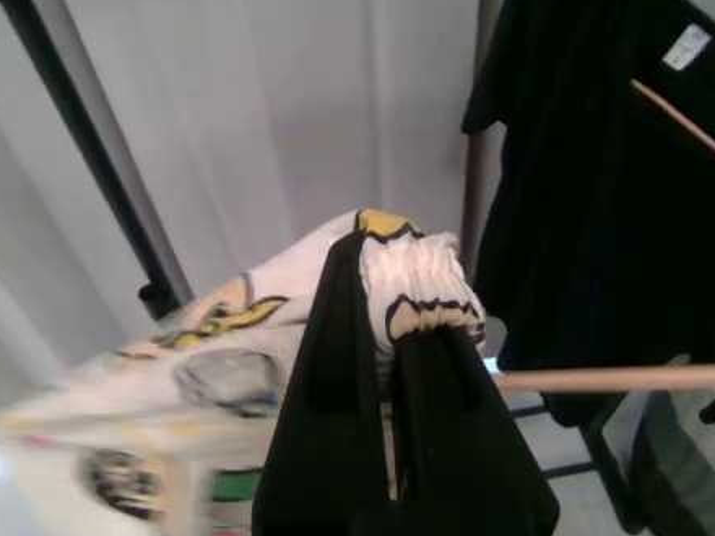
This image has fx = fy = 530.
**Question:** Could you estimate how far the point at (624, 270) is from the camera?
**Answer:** The point at (624, 270) sits 62.1 centimeters from the camera.

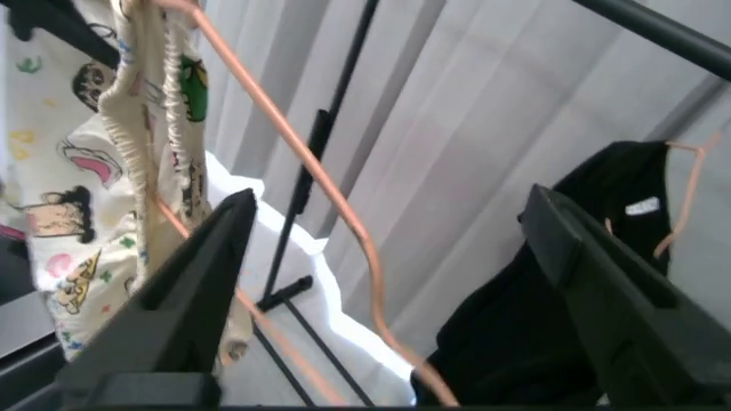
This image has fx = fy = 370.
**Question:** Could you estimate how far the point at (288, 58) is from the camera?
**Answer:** The point at (288, 58) sits 125.0 centimeters from the camera.

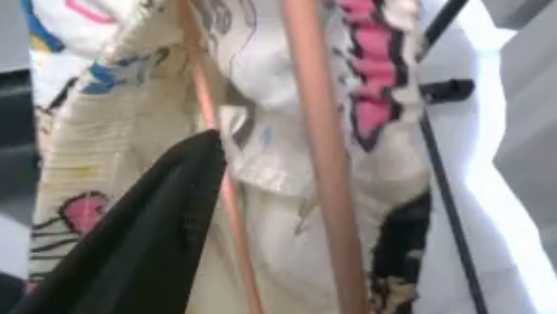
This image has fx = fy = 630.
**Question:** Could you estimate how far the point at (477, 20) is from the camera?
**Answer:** The point at (477, 20) sits 128.6 centimeters from the camera.

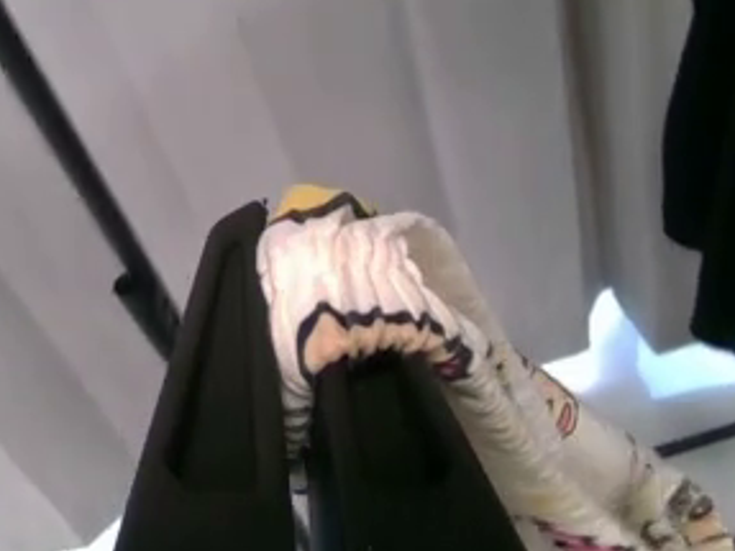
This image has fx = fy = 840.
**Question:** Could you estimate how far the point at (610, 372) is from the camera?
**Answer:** The point at (610, 372) sits 130.4 centimeters from the camera.

